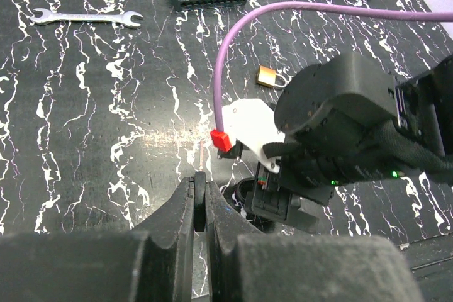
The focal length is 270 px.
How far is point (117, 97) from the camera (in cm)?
42.0
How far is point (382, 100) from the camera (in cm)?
17.0
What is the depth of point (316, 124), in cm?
18.1
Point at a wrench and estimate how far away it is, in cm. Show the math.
Location: (50, 17)
Edge pixels: (40, 16), (131, 20)
Size in pixels = sqrt((131 - 40)^2 + (20 - 16)^2) = 91 px
Real size ≈ 14.9 cm
Depth = focal length * real size / size in pixels = 270 * 14.9 / 91 = 44.2 cm
